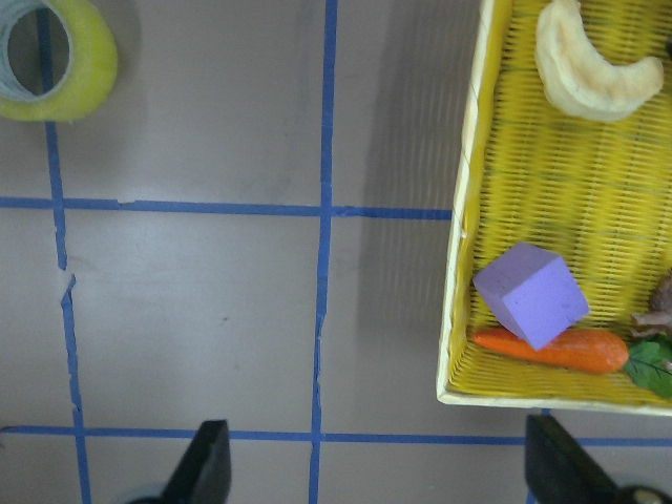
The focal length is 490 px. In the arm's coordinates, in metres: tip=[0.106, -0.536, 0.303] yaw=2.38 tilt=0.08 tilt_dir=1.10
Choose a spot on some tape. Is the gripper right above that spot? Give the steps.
Tape: pixel (85, 86)
Going straight down, the gripper lands at: (346, 255)
Offset right in the picture: about -0.211 m
Offset up in the picture: about 0.154 m
Picture right, in the arm's axes = (cos(yaw), sin(yaw)) = (cos(2.38), sin(2.38)) = (-0.724, 0.690)
Picture up, in the arm's axes = (-sin(yaw), cos(yaw)) = (-0.690, -0.724)
Move = offset right * picture right + offset up * picture up = -0.211 * (-0.724, 0.690) + 0.154 * (-0.690, -0.724) = (0.047, -0.257) m
Goal = tip + move = (0.106, -0.536) + (0.047, -0.257) = (0.153, -0.793) m
Length of the move = sqrt(0.047^2 + (-0.257)^2) = 0.261 m
Lined up (within 0.02 m)? 0.261 >= 0.02, so no
